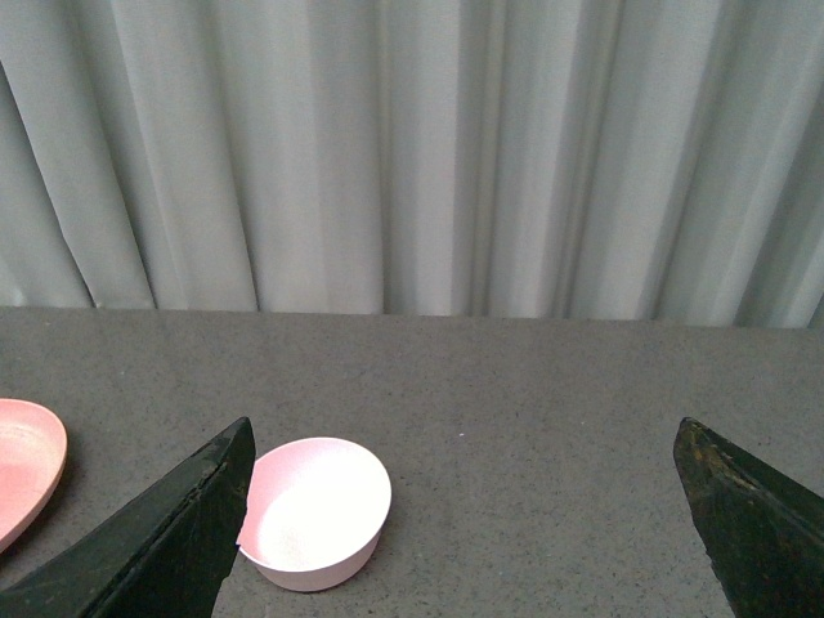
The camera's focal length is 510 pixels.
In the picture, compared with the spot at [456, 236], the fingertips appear lower.
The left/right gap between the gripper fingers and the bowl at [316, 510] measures 9 cm to the left.
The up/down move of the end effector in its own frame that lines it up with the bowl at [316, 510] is 29 cm down.
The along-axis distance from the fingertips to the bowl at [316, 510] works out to 21 cm.
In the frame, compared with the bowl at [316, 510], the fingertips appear higher.
